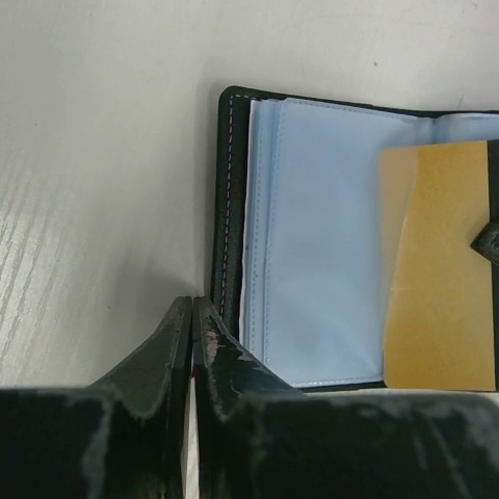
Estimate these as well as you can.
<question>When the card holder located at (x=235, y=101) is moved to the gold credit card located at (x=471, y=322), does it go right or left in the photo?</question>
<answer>Right.</answer>
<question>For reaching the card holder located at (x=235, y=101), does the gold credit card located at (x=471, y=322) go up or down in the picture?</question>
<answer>Up.</answer>
